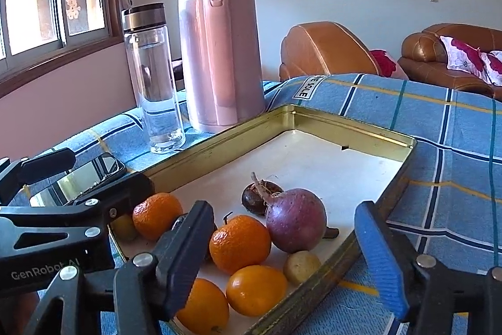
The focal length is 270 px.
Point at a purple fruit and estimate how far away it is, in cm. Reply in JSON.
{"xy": [295, 218], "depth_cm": 18.9}
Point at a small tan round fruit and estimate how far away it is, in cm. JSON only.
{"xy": [300, 264], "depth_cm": 17.3}
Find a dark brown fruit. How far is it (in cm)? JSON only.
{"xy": [253, 202], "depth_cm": 24.9}
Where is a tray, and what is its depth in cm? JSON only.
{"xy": [350, 162], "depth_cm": 32.3}
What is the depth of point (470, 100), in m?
0.35
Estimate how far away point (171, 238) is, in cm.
8.8
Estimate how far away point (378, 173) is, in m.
0.29
